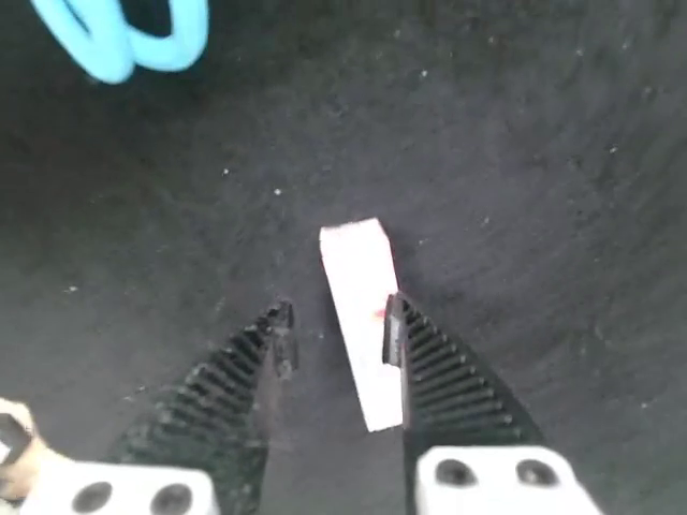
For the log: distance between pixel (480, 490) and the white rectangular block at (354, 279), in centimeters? The distance separating pixel (480, 490) and the white rectangular block at (354, 279) is roughly 6.4 centimeters.
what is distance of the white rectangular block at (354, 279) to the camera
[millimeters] The white rectangular block at (354, 279) appears at a camera distance of 128 millimeters.
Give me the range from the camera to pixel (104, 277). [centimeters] Measured from the camera, pixel (104, 277) is 13.8 centimeters away.
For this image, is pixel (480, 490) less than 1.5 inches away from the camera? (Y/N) N
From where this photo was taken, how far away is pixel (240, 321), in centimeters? The estimated depth of pixel (240, 321) from the camera is 14.5 centimeters.
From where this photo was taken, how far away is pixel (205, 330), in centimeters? Relative to the camera, pixel (205, 330) sits at a depth of 14.6 centimeters.
